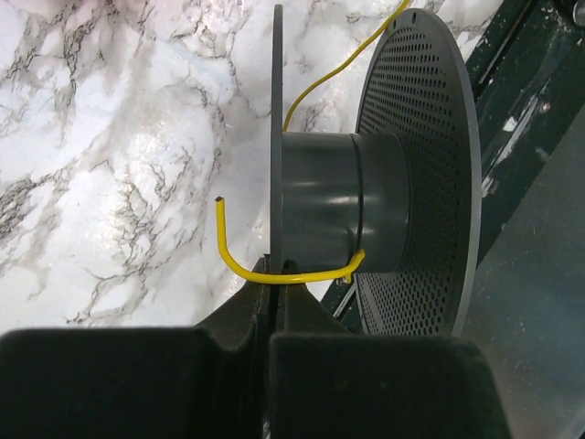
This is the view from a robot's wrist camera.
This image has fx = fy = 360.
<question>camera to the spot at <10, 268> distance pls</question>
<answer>~31.0 centimetres</answer>
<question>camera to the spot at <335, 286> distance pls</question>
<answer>~40.8 centimetres</answer>
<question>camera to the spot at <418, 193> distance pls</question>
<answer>~15.6 centimetres</answer>
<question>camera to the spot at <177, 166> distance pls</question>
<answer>~32.1 centimetres</answer>
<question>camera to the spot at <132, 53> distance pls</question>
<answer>~28.8 centimetres</answer>
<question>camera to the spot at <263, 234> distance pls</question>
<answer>~35.8 centimetres</answer>
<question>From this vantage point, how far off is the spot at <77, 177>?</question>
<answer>~30.4 centimetres</answer>
